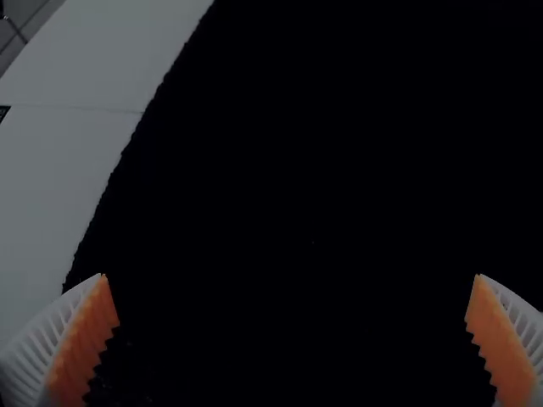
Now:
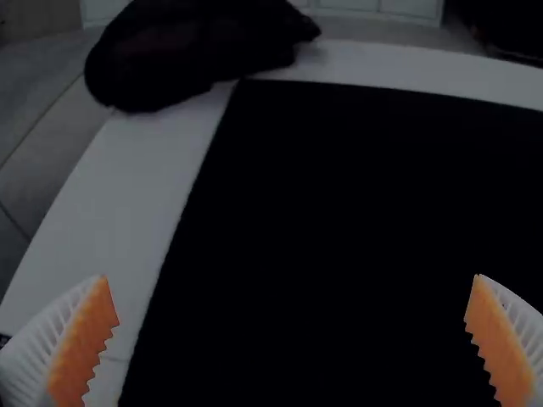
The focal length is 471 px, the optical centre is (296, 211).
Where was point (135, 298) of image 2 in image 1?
[162, 52]
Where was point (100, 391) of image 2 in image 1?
[96, 154]
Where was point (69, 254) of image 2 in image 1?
[91, 21]
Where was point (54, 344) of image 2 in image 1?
on the gripper
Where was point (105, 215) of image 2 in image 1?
out of view
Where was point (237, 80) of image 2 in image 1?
out of view
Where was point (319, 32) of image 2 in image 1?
out of view
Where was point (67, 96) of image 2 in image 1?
out of view
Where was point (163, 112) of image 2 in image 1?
out of view
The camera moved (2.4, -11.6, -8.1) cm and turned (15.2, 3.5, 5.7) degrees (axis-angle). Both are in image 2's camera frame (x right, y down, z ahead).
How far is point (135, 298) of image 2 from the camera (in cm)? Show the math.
In image 1: (162, 52)
Lens distortion: too large to triangulate
Depth by eye ~ 46.2 cm
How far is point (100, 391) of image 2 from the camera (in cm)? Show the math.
In image 1: (96, 154)
Lens distortion: too large to triangulate
Depth by eye ~ 37.8 cm
